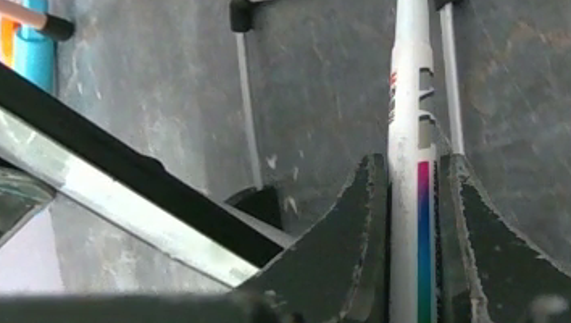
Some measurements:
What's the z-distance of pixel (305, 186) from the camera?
34.3cm, roughly.

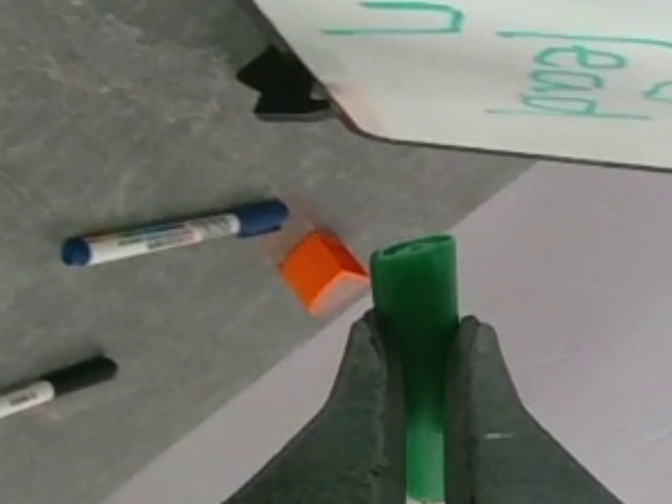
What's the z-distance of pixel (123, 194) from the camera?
40.2cm, roughly.

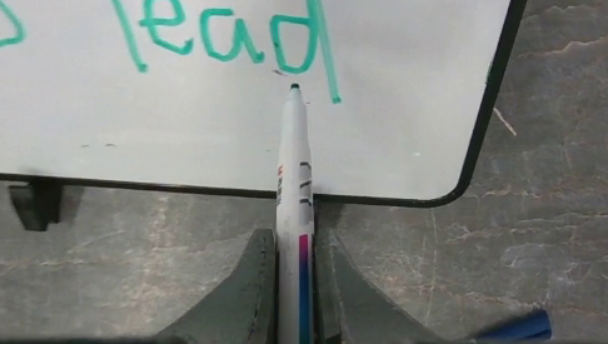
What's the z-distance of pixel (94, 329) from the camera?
31.1cm, roughly.

